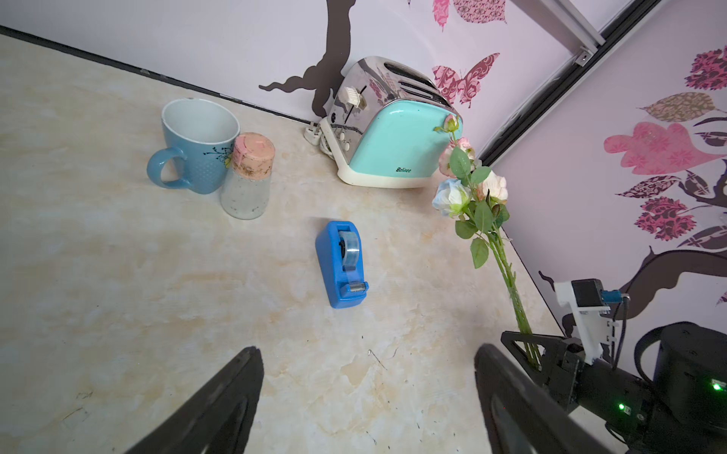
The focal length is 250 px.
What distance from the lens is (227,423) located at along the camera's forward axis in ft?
0.26

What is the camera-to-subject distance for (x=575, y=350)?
1.047 ft

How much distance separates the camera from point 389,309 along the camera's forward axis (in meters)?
0.42

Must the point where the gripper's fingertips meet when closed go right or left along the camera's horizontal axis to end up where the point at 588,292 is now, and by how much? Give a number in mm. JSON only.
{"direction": "right", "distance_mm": 275}

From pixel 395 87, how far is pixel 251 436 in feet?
1.61

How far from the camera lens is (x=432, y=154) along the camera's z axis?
1.849 feet

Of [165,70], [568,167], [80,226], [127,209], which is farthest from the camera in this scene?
[568,167]

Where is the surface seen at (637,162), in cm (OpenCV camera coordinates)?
(62.8, -12.0, 58.8)

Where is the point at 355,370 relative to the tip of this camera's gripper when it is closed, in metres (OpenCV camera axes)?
(-0.015, 0.141, 0.243)

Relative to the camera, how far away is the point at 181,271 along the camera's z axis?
12.14 inches

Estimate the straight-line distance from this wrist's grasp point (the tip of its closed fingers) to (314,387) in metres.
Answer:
0.26

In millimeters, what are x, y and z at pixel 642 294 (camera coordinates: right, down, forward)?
(620, 164, 570)

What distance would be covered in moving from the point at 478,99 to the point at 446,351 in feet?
2.09

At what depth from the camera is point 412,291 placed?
46.2 centimetres

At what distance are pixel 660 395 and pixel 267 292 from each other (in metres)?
0.44

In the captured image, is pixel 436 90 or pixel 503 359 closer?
pixel 503 359

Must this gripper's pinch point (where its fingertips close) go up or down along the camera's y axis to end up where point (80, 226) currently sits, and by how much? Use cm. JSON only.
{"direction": "up", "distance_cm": 4.0}

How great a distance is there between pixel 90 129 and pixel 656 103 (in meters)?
1.06

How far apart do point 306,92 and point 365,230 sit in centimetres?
33.7

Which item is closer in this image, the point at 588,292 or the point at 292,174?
the point at 588,292

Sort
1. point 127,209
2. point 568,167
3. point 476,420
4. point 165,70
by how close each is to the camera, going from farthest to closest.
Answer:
point 568,167 > point 165,70 > point 476,420 > point 127,209

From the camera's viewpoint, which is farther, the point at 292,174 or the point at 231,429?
the point at 292,174

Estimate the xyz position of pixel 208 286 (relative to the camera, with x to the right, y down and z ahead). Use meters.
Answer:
(-0.195, 0.080, 0.313)

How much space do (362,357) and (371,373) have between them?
2.2cm

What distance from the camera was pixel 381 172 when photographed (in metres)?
0.53

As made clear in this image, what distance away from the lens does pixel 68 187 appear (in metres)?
0.30

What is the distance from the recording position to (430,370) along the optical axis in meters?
0.39
